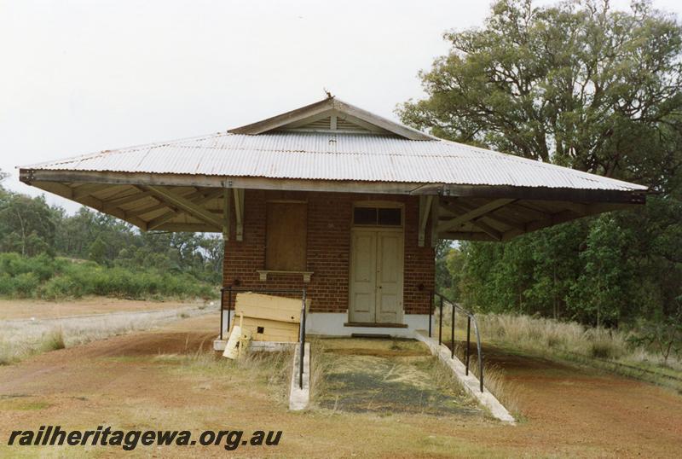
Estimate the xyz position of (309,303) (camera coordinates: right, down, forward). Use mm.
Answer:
(-591, 1402, 13203)

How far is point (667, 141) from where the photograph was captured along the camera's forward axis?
2366cm

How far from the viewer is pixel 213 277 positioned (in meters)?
59.4

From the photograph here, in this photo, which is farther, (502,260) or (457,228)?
(502,260)

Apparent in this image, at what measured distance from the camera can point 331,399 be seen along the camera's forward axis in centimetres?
854

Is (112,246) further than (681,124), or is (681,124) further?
(112,246)

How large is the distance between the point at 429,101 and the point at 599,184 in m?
14.4

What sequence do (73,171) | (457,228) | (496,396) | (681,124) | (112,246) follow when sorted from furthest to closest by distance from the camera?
(112,246), (681,124), (457,228), (73,171), (496,396)

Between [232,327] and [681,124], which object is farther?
[681,124]

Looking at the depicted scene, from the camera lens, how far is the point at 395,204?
1391 cm

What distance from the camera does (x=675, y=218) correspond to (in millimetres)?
22438

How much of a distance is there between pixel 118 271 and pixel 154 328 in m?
23.9

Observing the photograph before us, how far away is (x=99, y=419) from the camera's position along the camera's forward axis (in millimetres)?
6945

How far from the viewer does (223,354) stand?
11.4 metres

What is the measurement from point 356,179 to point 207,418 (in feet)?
17.8

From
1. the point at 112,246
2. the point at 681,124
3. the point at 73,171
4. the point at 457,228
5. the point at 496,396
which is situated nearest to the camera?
the point at 496,396

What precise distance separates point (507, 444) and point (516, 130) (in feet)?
63.2

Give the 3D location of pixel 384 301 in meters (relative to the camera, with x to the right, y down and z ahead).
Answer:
(0.87, 1.43, 13.80)

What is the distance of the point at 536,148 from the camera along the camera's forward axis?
24.4 meters

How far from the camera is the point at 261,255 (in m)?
13.5

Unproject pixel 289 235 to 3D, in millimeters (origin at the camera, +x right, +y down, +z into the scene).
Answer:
(-1014, 109, 13656)

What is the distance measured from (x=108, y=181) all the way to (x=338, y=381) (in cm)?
501

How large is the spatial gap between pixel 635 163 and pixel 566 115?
329 cm
